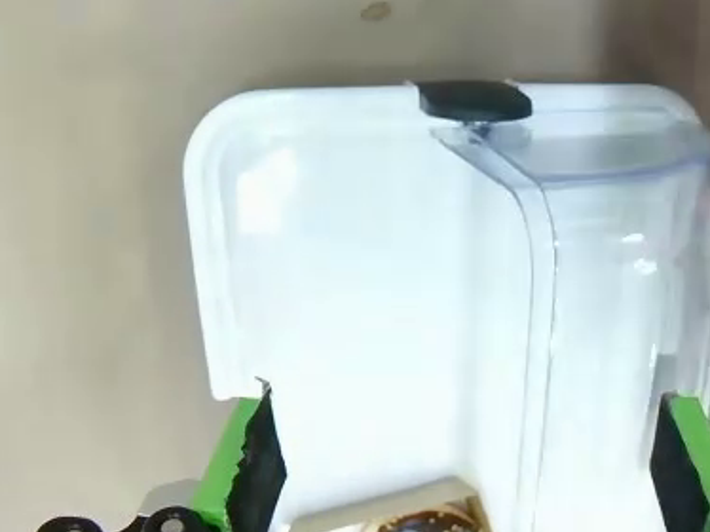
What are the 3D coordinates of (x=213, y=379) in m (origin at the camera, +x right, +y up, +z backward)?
(-0.085, -0.067, -0.402)

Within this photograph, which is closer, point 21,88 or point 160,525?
point 160,525

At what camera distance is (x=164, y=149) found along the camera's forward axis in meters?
0.38

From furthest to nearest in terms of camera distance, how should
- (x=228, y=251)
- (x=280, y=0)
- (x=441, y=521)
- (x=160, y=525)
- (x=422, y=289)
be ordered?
(x=441, y=521)
(x=422, y=289)
(x=228, y=251)
(x=280, y=0)
(x=160, y=525)

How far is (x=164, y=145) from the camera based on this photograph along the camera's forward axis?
1.237 feet

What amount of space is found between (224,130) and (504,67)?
161 mm

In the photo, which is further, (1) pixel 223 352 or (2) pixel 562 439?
(2) pixel 562 439

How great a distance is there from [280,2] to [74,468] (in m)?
0.34

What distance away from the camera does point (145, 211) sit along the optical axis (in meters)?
0.39

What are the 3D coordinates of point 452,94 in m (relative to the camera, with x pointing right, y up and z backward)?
(0.049, 0.088, -0.342)

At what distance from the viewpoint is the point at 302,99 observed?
34.7cm

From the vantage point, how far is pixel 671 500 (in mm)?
118

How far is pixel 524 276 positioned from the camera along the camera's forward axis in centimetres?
42.1

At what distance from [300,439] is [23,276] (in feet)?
0.68

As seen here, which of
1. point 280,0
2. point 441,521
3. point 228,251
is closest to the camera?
point 280,0

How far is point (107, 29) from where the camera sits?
350 mm

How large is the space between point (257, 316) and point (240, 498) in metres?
0.30

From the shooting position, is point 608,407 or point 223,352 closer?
point 223,352

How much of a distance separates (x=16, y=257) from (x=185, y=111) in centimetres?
14.3

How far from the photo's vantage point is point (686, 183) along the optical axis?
0.795 ft

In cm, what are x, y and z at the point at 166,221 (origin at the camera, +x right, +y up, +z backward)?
(-11.1, 2.5, -39.3)

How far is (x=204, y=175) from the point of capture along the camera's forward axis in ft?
1.18

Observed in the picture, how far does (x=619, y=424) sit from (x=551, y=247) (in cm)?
29.8
